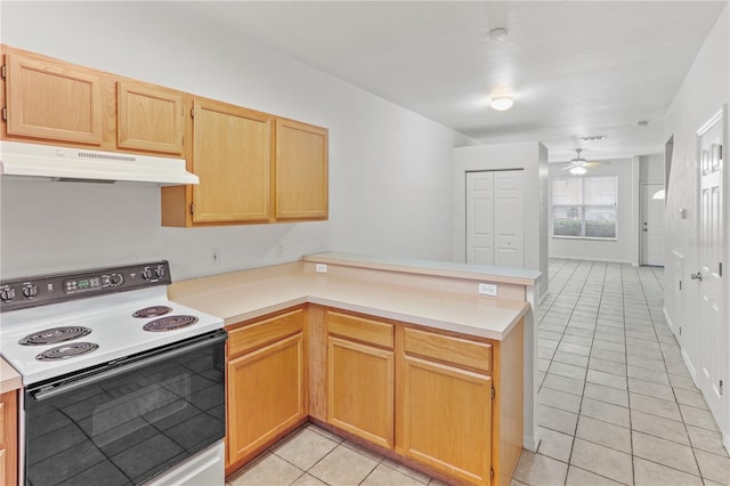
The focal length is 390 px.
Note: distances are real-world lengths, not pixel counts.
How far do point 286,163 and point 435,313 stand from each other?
140 centimetres

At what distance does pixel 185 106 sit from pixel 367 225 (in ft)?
7.69

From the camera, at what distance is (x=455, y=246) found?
6082 mm

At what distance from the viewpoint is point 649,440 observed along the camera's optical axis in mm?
2434

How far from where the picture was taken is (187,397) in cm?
174

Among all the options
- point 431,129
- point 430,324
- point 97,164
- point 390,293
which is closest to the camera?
point 97,164

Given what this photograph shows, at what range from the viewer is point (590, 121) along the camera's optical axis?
5.59m

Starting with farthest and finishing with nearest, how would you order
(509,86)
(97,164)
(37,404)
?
1. (509,86)
2. (97,164)
3. (37,404)

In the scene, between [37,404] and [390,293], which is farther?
[390,293]

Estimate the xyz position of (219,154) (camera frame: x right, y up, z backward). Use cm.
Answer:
(-84, 51, -228)

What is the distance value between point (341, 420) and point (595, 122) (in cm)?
553

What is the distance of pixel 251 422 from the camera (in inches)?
85.4

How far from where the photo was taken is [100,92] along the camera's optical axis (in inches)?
71.2

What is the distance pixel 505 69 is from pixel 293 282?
2596 mm

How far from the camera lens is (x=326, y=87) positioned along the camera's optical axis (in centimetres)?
359

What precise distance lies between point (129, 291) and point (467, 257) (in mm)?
4818

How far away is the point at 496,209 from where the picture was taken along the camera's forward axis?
18.7 feet

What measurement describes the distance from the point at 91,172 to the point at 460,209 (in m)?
5.12

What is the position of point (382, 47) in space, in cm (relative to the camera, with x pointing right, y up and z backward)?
(14, 151, -304)

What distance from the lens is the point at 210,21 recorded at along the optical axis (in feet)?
8.45

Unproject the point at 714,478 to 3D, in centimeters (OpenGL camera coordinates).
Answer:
(185, -124, -208)

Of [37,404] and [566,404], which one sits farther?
[566,404]

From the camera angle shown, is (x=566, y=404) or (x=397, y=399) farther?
(x=566, y=404)
